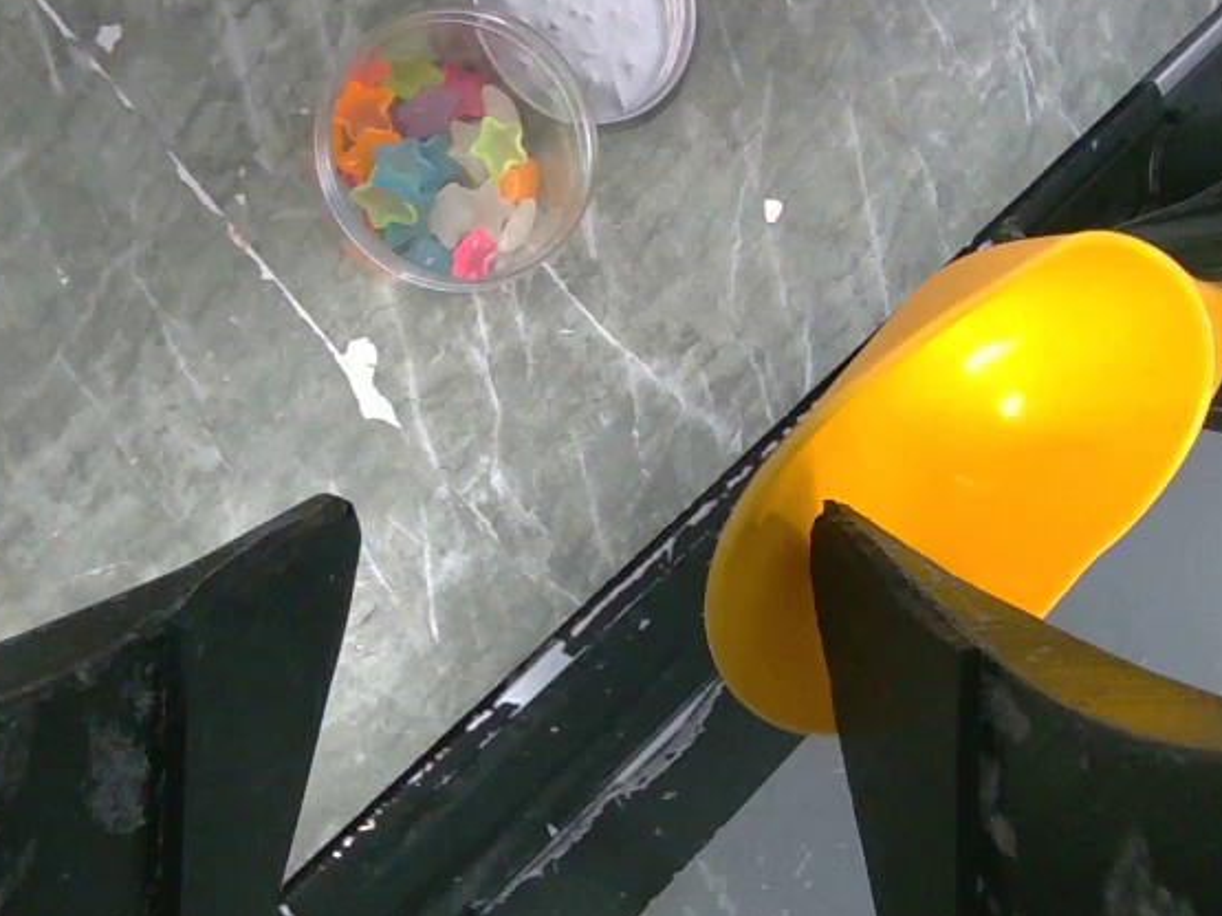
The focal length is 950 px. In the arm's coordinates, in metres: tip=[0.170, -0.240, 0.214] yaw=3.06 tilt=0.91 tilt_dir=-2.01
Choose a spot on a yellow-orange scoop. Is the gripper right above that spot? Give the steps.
Yellow-orange scoop: at (1000, 430)
Where the gripper would land: (362, 424)
Error right in the picture ≈ 0.075 m
Error up in the picture ≈ 0.012 m
Picture right, in the arm's axes = (cos(yaw), sin(yaw)) = (cos(3.06), sin(3.06)) = (-0.997, 0.082)
Picture up, in the arm's axes = (-sin(yaw), cos(yaw)) = (-0.082, -0.997)
Move = error right × picture right + error up × picture up = 0.075 × (-0.997, 0.082) + 0.012 × (-0.082, -0.997) = (-0.076, -0.006) m
New position = tip + move = (0.170, -0.240) + (-0.076, -0.006) = (0.094, -0.246) m
Distance to move = √((-0.076)² + (-0.006)²) = 0.076 m
Lined up (within 0.02 m)? 0.076 ≥ 0.02, so no
